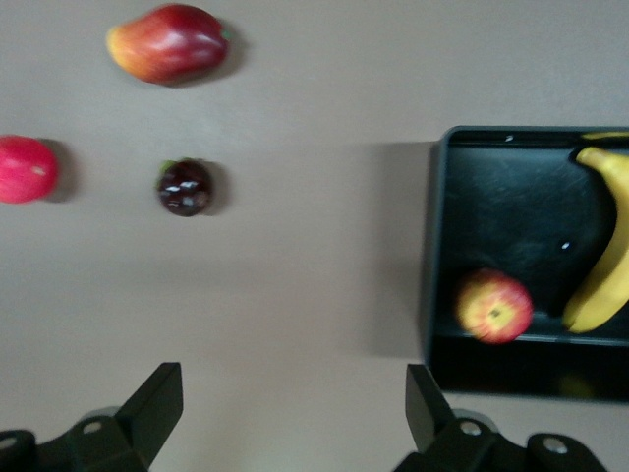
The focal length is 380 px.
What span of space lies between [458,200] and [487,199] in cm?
3.1

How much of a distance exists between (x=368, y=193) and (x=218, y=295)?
0.721 feet

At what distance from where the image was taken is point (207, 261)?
0.461 metres

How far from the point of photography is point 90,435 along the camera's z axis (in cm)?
10.0

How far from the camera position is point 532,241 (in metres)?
0.413

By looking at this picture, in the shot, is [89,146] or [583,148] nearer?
[583,148]

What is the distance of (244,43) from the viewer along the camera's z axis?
399mm

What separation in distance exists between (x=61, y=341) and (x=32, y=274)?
0.319 feet

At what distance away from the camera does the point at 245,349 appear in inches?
19.02

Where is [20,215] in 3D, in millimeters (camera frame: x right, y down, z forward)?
(-373, -31, 473)

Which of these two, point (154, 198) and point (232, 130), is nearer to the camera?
point (232, 130)

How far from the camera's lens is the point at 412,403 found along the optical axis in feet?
0.458

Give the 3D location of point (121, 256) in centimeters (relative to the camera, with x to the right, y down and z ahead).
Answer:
(-24.4, 2.0, 47.1)

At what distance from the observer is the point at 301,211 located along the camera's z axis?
17.13 inches

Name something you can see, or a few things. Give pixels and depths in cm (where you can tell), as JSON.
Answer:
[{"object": "apple", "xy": [493, 309], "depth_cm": 36.7}, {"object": "banana", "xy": [604, 265], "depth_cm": 38.5}, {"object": "tray", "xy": [437, 247]}]

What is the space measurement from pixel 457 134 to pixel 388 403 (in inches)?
13.26

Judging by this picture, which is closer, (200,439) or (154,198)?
(154,198)

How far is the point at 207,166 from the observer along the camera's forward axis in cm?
43.4
